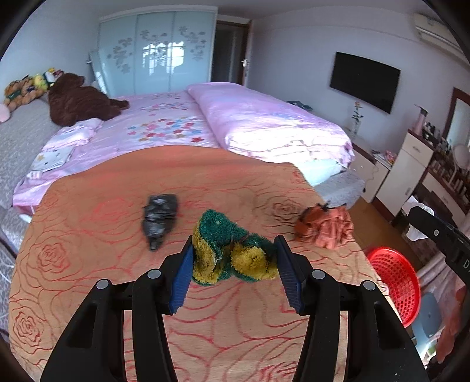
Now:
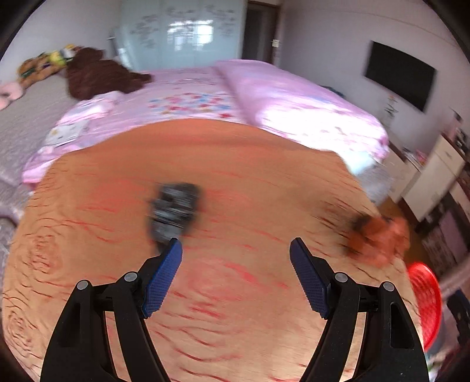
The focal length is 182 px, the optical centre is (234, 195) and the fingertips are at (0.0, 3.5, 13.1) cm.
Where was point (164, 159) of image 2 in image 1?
[148, 181]
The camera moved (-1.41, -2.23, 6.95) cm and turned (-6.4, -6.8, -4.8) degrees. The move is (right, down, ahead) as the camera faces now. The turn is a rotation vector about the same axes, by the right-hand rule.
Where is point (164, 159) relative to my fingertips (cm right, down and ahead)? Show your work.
Same point in image 1: (148, 181)
Lens distortion: too large to triangulate
Estimated depth ≈ 25.6 cm
Right of the camera ≈ -10.6 cm
Down from the camera ≈ -5.5 cm
Offset = (right, down, depth) - fingertips = (-10.6, -5.5, 25.6) - (0.0, 3.5, 13.1) = (-10.6, -9.0, 12.5) cm
Between the fingers? no
